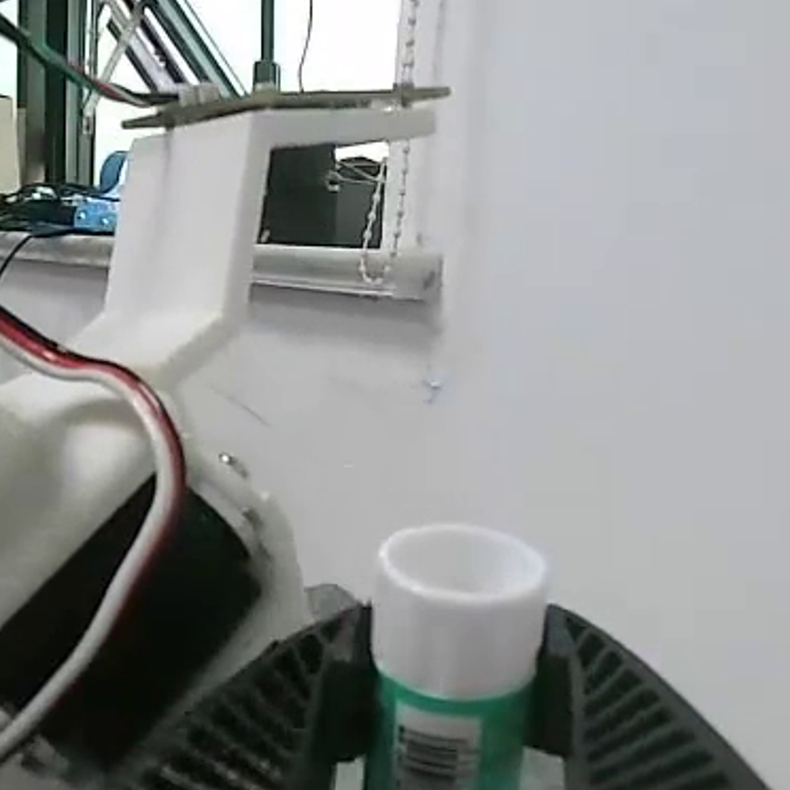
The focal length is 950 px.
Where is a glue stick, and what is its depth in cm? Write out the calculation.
Pixel: (459, 608)
Edges: (375, 735), (522, 743)
Span in pixels = sqrt((522 - 375)^2 + (743 - 735)^2) = 147 px
Physical span ≈ 1.8 cm
Depth = focal length * physical span / span in pixels = 950 * 1.8 / 147 = 11.6 cm
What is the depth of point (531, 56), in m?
0.620
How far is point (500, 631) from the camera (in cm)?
11.1
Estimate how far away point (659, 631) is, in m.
0.570
